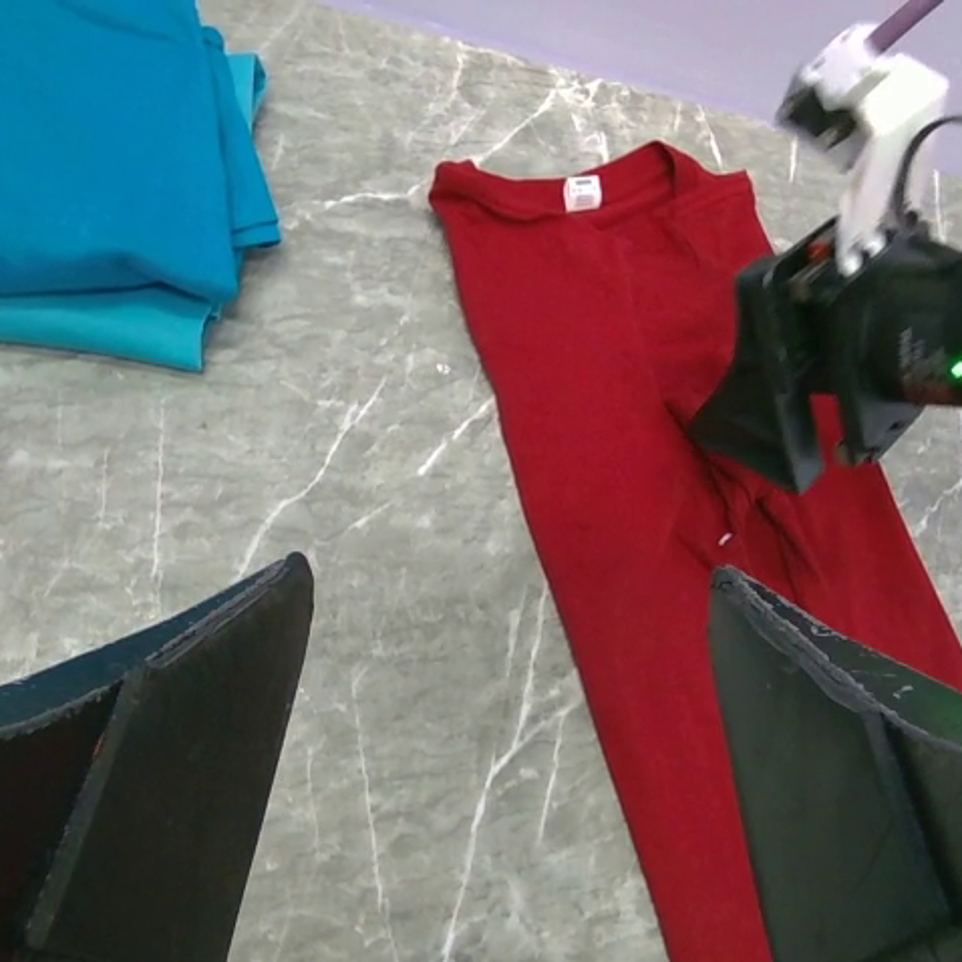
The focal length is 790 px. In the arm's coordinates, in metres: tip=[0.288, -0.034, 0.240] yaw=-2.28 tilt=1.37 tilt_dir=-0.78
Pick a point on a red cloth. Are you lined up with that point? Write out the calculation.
Red cloth: at (596, 310)
Going straight down, the gripper lands at: (349, 755)
Error right in the picture ≈ 0.111 m
Error up in the picture ≈ 0.260 m
Picture right, in the arm's axes = (cos(yaw), sin(yaw)) = (cos(-2.28), sin(-2.28)) = (-0.651, -0.759)
Picture up, in the arm's axes = (-sin(yaw), cos(yaw)) = (0.759, -0.651)
Move = error right × picture right + error up × picture up = 0.111 × (-0.651, -0.759) + 0.260 × (0.759, -0.651) = (0.125, -0.254) m
New position = tip + move = (0.288, -0.034) + (0.125, -0.254) = (0.413, -0.288) m
Distance to move = √(0.125² + (-0.254)²) = 0.283 m
Lined up (within 0.02 m)? 0.283 ≥ 0.02, so no
